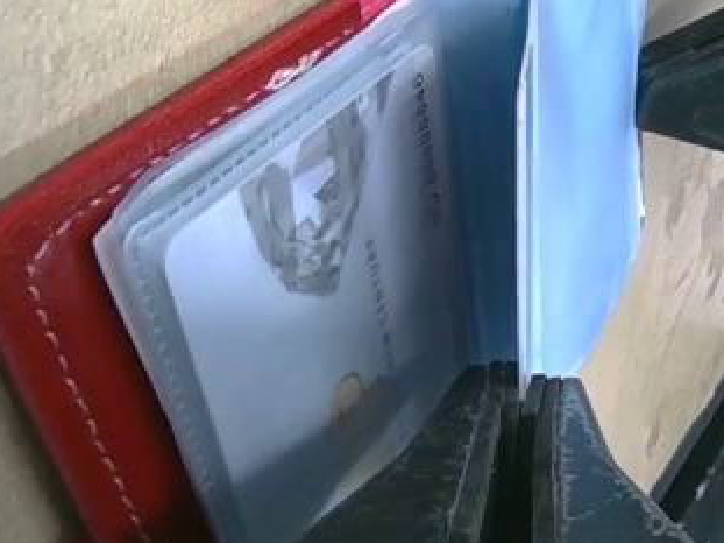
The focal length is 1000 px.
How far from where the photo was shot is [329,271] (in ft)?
0.442

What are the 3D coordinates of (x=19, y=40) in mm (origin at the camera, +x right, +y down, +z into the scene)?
(-31, -21, 99)

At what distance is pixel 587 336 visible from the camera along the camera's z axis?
0.215 m

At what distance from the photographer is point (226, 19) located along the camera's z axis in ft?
0.392

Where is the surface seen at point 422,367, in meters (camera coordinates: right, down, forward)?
(0.010, 0.015, 0.159)

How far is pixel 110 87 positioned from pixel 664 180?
0.628 ft

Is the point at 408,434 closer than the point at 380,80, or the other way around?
the point at 380,80

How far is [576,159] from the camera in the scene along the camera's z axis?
189 millimetres

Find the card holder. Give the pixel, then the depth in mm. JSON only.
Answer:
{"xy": [54, 301], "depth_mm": 104}

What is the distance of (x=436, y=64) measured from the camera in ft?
0.486

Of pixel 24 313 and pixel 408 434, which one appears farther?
pixel 408 434

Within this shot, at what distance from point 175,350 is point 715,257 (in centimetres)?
26.1

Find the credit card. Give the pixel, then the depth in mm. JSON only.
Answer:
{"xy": [322, 292], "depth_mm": 134}

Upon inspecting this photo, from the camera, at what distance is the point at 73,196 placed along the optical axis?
0.342ft

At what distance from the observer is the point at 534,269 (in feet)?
0.560

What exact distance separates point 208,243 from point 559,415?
4.5cm

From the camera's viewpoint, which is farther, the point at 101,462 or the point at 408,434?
the point at 408,434

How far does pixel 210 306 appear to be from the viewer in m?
0.117
